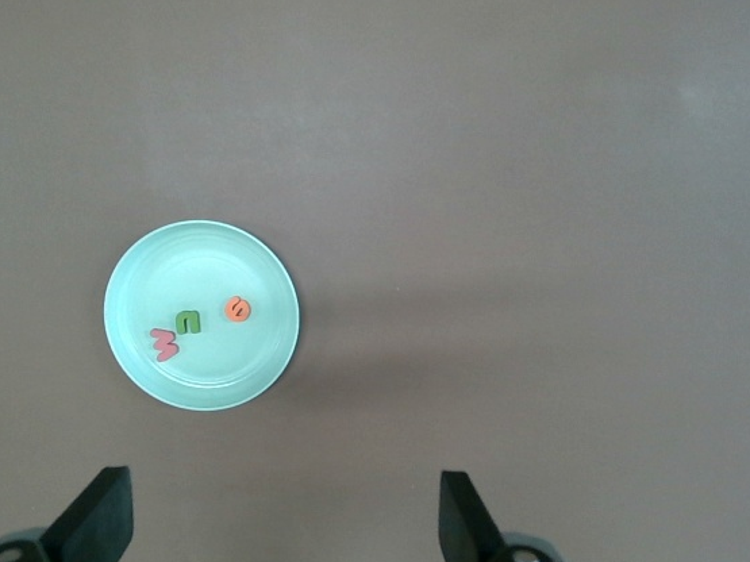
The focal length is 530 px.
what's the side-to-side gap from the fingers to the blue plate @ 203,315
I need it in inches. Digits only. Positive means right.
-4.5
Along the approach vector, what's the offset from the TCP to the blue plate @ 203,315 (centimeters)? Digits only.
39.2
